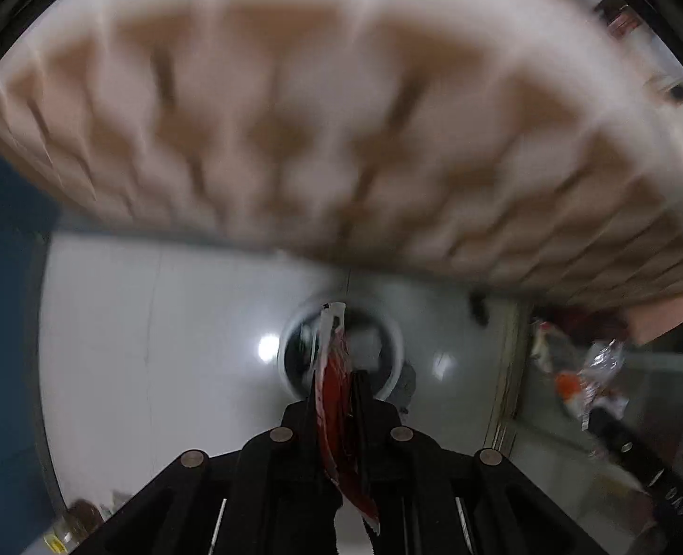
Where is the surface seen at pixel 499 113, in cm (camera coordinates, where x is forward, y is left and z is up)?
(12.3, -8.6, 9.2)

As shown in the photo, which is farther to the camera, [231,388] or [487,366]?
[487,366]

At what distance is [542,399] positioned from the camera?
2.457 feet

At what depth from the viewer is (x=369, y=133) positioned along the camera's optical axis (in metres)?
0.164

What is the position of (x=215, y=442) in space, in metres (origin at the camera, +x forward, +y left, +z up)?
(0.687, 0.370, -0.475)

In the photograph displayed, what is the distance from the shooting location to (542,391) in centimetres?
76.2

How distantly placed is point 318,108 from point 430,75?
65mm

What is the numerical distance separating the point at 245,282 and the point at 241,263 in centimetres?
5.0

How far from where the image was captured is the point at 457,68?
10.2 centimetres

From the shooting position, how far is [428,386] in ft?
2.672

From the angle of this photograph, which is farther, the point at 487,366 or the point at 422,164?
the point at 487,366

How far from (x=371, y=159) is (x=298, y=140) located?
52 millimetres

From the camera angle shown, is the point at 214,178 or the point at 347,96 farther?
the point at 214,178

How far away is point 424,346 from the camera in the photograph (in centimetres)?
82.1

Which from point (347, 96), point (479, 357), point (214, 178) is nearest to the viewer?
point (347, 96)

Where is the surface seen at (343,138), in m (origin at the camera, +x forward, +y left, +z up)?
(0.171, -0.001, 0.090)

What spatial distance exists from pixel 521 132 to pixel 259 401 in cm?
79.2

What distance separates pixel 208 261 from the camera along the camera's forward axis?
730 mm

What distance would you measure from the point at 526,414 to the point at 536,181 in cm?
99.5

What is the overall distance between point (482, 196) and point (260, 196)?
0.195 m

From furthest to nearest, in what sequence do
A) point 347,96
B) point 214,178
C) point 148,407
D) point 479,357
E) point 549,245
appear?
point 479,357 > point 148,407 > point 549,245 > point 214,178 > point 347,96

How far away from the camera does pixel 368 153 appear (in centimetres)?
18.4

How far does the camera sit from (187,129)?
157 millimetres
